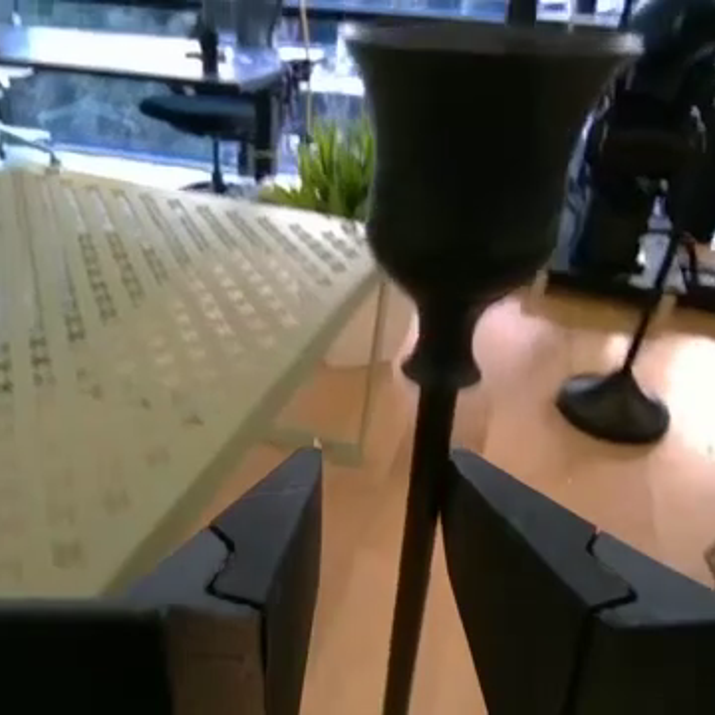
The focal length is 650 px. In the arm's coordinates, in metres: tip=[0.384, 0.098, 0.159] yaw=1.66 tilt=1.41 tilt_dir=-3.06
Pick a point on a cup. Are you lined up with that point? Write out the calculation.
Cup: pixel (483, 124)
Going straight down, the gripper lands at: (379, 476)
Error right in the image ≈ 0.004 m
Error up in the image ≈ -0.010 m (as if seen from straight overhead; perspective puts the point's pixel above the landing spot)
Image right, in the arm's axes = (cos(yaw), sin(yaw)) = (cos(1.66), sin(1.66)) = (-0.089, 0.996)
Image up, in the arm's axes = (-sin(yaw), cos(yaw)) = (-0.996, -0.089)
Move = error right × image right + error up × image up = 0.004 × (-0.089, 0.996) + (-0.010) × (-0.996, -0.089) = (0.010, 0.005) m
New position = tip + move = (0.384, 0.098) + (0.010, 0.005) = (0.394, 0.103) m
Length of the move = √(0.010² + 0.005²) = 0.011 m
Lined up (within 0.02 m)? 0.011 < 0.02, so yes
